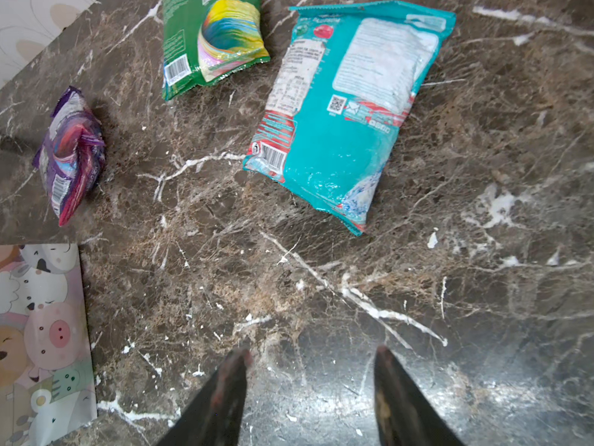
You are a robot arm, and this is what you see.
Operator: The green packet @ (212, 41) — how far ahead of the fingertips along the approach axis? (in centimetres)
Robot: 23.4 cm
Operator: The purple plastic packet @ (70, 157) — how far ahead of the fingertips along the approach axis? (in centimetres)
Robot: 24.3 cm
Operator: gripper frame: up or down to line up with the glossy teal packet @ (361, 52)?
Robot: up
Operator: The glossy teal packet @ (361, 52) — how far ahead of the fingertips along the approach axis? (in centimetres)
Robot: 15.9 cm
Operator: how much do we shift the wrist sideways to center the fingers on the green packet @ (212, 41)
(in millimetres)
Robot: 92 mm to the left
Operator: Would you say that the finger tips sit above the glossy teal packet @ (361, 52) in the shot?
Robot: no
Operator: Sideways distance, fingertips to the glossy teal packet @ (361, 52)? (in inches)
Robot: 1.6 in to the right
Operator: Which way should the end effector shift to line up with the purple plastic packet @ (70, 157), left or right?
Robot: left
